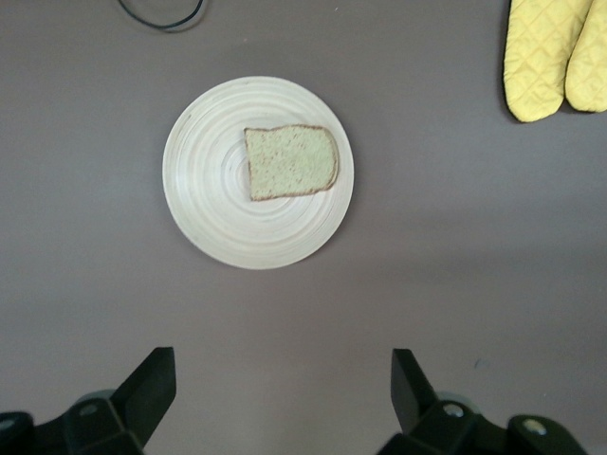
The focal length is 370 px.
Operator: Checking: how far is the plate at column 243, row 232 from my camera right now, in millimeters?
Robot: 608 mm, roughly.
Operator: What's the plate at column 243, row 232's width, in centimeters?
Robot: Somewhere near 30.1 cm.
